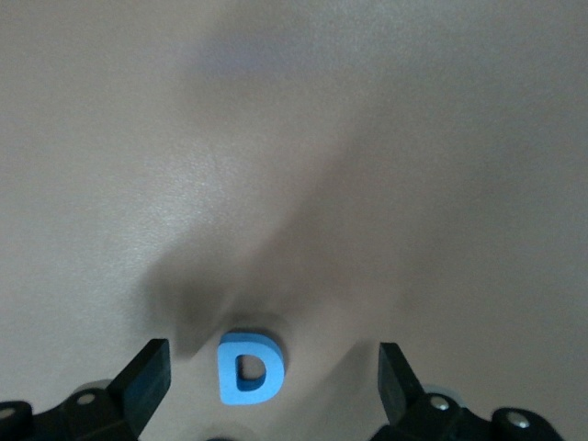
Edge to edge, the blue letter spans 2.8 cm.
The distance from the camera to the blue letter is 15.7 cm.
